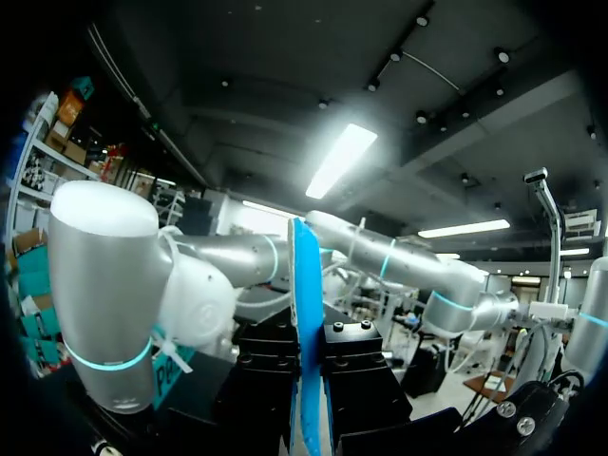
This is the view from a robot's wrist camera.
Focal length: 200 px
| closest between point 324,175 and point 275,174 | point 324,175 |
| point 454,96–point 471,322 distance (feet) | 6.9 |
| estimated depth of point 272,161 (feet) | 11.7 |
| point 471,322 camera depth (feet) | 1.1 |
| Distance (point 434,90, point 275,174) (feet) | 11.0 |
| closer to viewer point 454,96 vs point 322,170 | point 454,96 |
